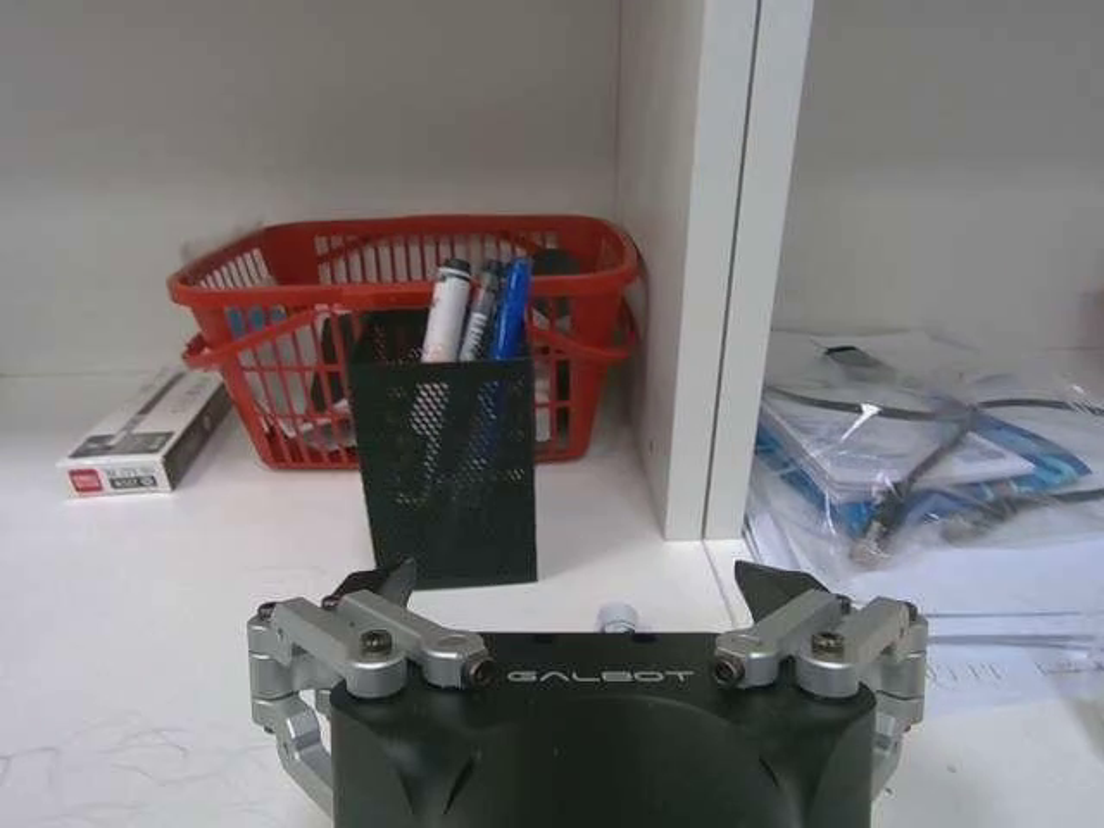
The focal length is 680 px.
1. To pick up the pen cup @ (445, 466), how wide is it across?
0.070 metres
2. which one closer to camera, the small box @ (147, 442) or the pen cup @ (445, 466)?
The pen cup
